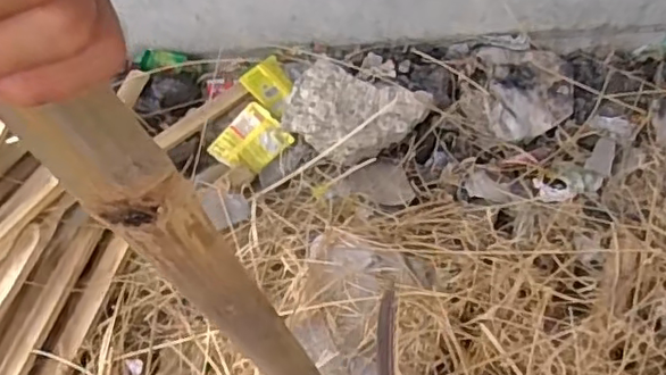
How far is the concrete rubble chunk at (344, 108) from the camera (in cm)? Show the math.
Endpoints: (295, 81), (422, 120)
True size ≈ 22.9 cm
Apparent size = √((422 − 295)² + (120 − 81)²) = 133 px
Focal length ≈ 680 px
Distance from the camera = focal length × true size ÷ apparent size = 680 × 22.9 ÷ 133 = 117.1 cm
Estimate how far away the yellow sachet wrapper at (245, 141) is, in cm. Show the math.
Endpoints: (219, 162), (269, 112)
True size ≈ 12.3 cm
Apparent size = √((269 − 219)² + (162 − 112)²) = 71 px
Distance from the camera = focal length × true size ÷ apparent size = 680 × 12.3 ÷ 71 = 117.8 cm
